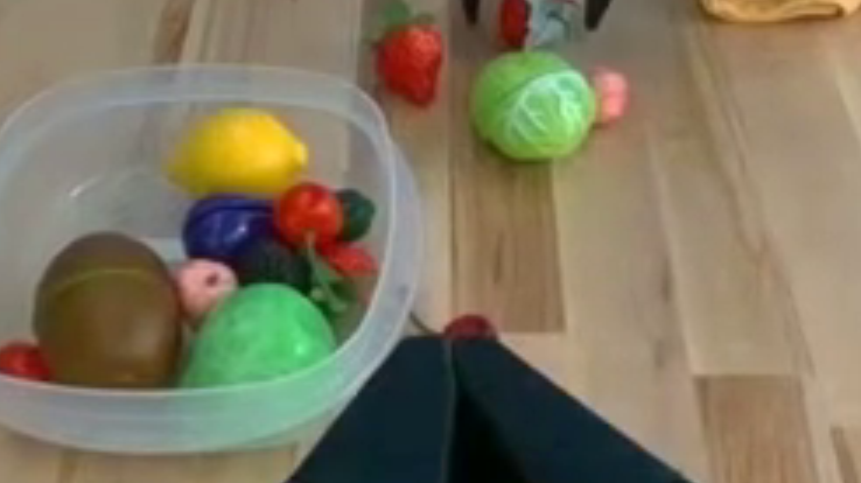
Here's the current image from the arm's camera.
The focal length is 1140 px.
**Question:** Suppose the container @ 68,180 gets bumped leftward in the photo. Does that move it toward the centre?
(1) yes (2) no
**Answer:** 2

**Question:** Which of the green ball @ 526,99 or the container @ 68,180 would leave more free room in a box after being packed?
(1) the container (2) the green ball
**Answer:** 2

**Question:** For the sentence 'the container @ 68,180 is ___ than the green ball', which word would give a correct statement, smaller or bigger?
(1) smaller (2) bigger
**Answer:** 2

